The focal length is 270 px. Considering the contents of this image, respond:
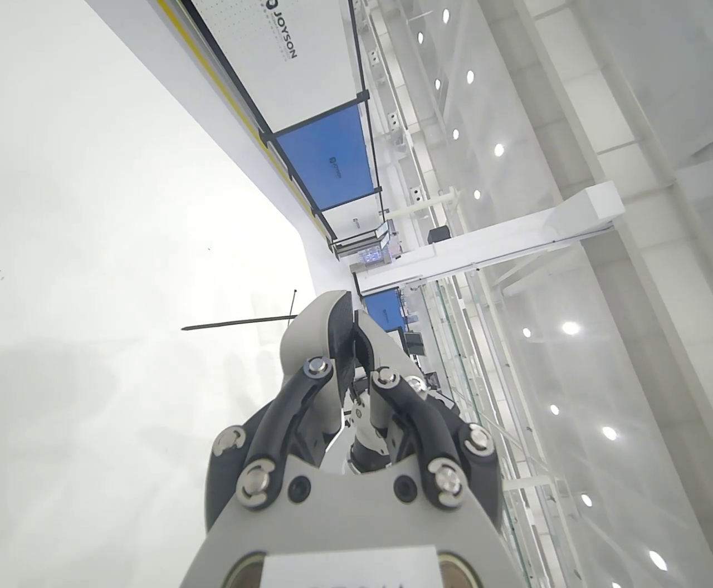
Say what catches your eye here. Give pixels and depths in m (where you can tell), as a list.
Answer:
- zip tie [239,322]
- counter [112,223]: 0.216 m

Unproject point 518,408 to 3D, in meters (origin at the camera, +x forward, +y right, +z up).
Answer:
(4.058, 2.676, -1.575)

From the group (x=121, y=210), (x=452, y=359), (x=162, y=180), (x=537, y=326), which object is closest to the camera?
(x=121, y=210)

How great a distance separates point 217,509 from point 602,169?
353.1cm

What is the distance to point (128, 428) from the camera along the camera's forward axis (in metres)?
0.188

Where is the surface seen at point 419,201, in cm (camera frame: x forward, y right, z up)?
(426.8, 112.7, 188.1)

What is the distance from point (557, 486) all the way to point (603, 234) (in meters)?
3.548

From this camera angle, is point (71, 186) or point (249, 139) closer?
point (71, 186)

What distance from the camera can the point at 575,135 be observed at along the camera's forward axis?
2515mm

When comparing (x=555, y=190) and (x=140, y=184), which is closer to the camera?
(x=140, y=184)

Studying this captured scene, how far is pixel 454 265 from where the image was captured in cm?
371.9

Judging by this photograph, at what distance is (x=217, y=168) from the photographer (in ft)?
1.318

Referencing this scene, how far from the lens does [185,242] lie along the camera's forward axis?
29.5 centimetres

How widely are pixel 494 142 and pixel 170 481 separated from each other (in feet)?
15.304

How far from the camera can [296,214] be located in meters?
2.633

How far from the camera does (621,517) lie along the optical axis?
2772 mm

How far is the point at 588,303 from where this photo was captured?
9.294 ft

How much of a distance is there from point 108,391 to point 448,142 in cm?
547.1
